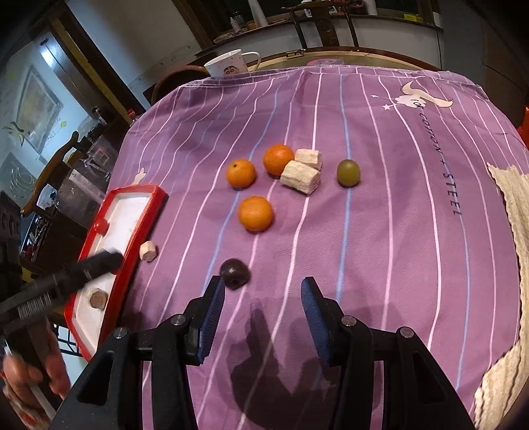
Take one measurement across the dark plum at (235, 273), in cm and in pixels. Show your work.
Real size ≈ 2.8 cm
Edges: (227, 259), (242, 286)
Size in the image = √((242 − 227)² + (286 − 259)²) = 31 px
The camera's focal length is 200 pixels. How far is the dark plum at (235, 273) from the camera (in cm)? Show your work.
Depth = focal length × real size ÷ size in the image = 200 × 2.8 ÷ 31 = 18.1 cm
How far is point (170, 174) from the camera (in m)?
0.321
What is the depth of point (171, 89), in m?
1.343
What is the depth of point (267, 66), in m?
0.536
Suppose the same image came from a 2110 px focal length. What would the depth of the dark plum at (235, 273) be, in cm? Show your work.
Depth = focal length × real size ÷ size in the image = 2110 × 2.8 ÷ 31 = 190.6 cm
